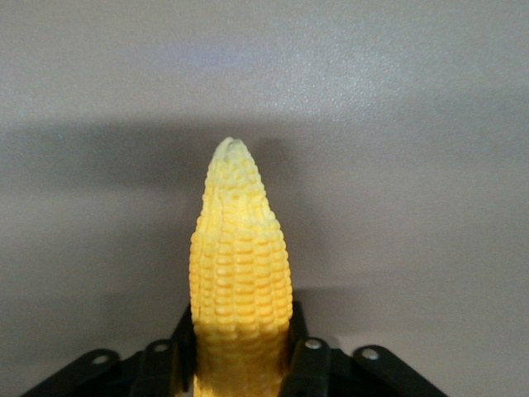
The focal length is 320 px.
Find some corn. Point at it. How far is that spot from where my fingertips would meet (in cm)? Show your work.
Where the fingertips would meet: at (245, 316), depth ≈ 16.4 cm
Corn: at (240, 270), depth ≈ 11.6 cm
Forward = object depth - fingertip depth = 11.6 - 16.4 = -4.8 cm
Right of the fingertips ≈ 0.1 cm
Down from the fingertips ≈ -3.4 cm
Total distance = √(forward² + right² + down²) = √((-4.8)² + 0.1² + (-3.4)²) = 5.9 cm
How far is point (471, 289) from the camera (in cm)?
16.2
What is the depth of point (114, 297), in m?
0.156
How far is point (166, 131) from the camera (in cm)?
13.8
